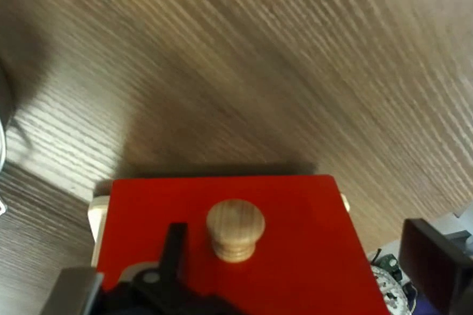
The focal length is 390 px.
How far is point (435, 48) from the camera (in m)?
0.177
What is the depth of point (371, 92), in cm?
19.0
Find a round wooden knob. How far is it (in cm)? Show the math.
Position in the image: (235, 227)
Opposite edges: (235, 199), (235, 263)
Size in pixels = 263 - 199 = 64 px
True size ~ 2.7 cm
Depth = focal length * true size / size in pixels = 390 * 2.7 / 64 = 16.5 cm
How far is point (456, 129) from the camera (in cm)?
20.8
